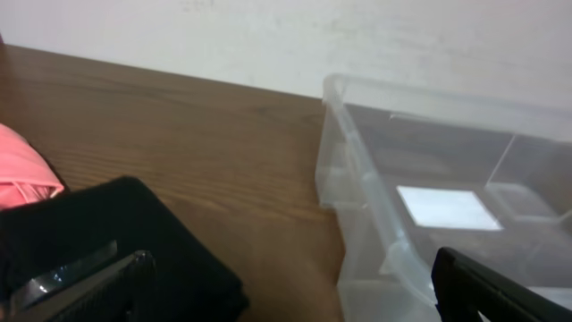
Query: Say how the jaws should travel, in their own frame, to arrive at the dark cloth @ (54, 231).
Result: 0.173 m left; 0.068 m down; 0.098 m forward
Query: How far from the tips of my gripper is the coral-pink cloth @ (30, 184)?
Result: 0.296 m
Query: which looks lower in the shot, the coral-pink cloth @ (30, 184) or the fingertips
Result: the fingertips
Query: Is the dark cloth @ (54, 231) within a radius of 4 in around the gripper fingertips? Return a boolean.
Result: false
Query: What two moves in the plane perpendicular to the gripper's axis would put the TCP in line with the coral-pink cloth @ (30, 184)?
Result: 0.241 m left; 0.066 m down
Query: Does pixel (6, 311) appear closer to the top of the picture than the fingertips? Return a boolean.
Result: false
